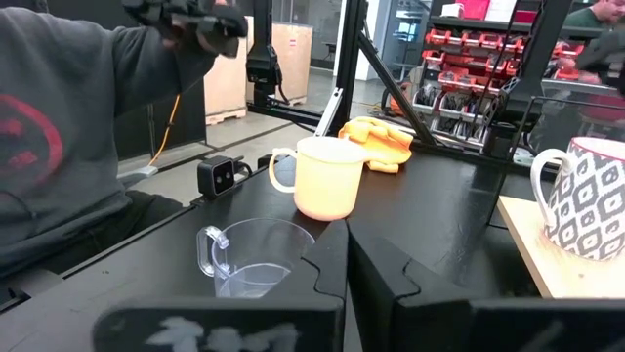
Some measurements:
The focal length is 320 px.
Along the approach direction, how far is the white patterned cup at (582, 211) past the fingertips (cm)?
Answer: 17.3
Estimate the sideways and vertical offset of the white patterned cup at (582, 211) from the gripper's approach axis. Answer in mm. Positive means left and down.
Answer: [-245, 79]
